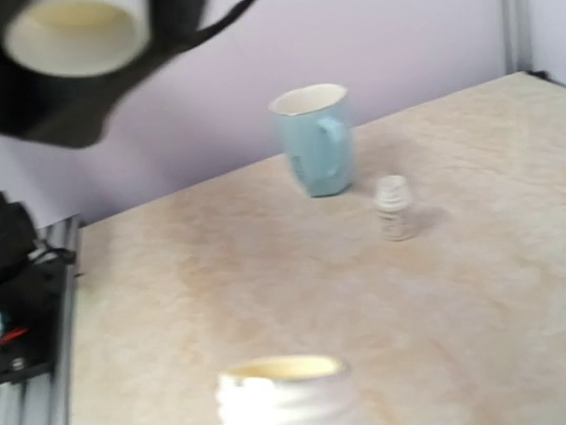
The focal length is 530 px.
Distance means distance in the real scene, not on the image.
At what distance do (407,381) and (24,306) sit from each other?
385 millimetres

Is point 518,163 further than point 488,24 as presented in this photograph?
No

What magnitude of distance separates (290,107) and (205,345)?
11.33 inches

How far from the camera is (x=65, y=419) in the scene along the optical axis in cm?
41.4

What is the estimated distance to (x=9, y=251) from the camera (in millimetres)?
474

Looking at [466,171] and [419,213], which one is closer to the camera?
[419,213]

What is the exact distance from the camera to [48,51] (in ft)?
0.301

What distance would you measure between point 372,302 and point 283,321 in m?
0.079

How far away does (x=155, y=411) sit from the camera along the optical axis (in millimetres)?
401

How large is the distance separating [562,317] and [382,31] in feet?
1.717

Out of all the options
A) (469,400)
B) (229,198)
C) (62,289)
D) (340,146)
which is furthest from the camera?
(229,198)

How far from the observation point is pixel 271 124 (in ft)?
2.539

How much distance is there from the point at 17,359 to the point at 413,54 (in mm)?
678

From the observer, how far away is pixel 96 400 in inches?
16.76

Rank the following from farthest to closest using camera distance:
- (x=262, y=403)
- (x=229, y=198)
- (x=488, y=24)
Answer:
(x=488, y=24) → (x=229, y=198) → (x=262, y=403)

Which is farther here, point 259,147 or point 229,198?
point 259,147

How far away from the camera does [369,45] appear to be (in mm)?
765

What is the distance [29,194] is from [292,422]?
0.730 metres

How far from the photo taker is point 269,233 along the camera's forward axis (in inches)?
22.84

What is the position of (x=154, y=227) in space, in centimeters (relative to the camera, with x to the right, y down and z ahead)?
(-16.0, 1.9, 65.6)

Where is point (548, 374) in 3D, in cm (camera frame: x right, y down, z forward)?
(18.5, 11.2, 33.9)

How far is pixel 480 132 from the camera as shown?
25.94 inches

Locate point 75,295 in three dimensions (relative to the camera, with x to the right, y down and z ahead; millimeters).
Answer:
(-231, 92, 569)
